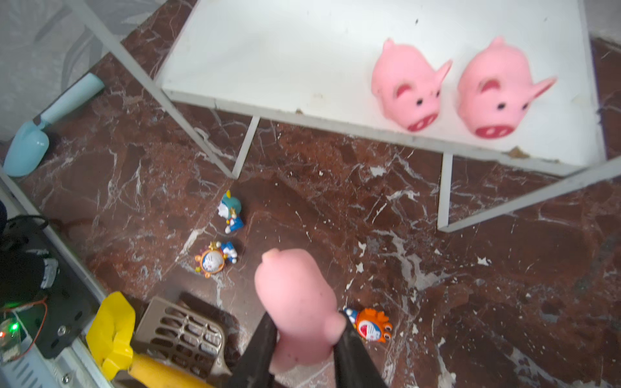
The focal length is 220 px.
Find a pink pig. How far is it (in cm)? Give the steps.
Position in the image: (499, 92)
Endpoints: (467, 66), (525, 114)
Size in the image = sqrt((525 - 467)**2 + (114 - 66)**2) = 75 px
True size ~ 3.8 cm
Depth = focal length * true size / size in the image = 220 * 3.8 / 75 = 11.1 cm
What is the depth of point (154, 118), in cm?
36.8
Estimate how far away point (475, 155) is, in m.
0.13
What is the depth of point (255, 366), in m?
0.07
